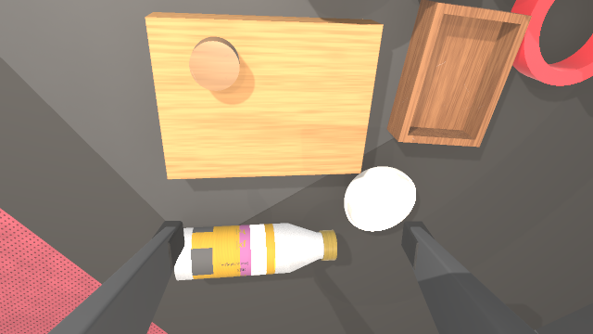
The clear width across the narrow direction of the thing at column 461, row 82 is 6.6 cm.
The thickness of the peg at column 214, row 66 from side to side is 3.4 cm.
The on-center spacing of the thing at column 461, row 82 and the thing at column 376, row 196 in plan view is 12.9 cm.
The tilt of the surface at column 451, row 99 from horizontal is 0 deg.
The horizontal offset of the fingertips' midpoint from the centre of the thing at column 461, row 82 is 16.0 cm.
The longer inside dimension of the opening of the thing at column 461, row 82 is 9.8 cm.
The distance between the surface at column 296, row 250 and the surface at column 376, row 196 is 9.9 cm.
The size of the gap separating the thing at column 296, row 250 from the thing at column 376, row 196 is 1.9 cm.
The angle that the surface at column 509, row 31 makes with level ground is 90 deg.
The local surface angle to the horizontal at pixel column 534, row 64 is 1 deg.
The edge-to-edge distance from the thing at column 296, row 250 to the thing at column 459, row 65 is 11.0 cm.
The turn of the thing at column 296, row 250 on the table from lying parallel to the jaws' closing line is 3 deg.
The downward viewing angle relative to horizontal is 60 deg.
